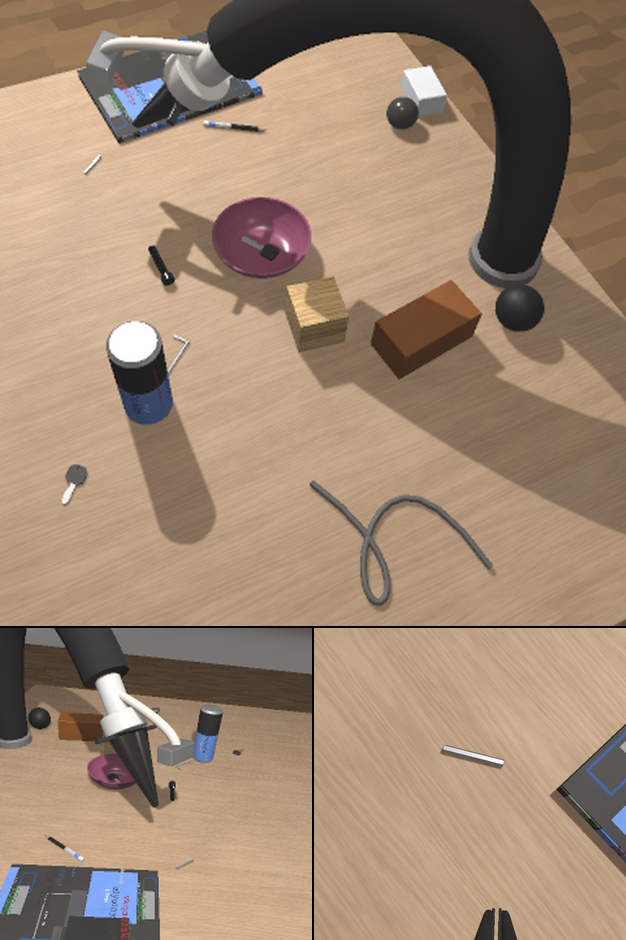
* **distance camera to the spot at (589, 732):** 0.18 meters
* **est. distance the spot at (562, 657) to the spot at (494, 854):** 0.13 meters
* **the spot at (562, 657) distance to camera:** 0.19 meters
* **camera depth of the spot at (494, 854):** 0.17 meters
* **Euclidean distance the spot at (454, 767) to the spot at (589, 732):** 0.08 meters
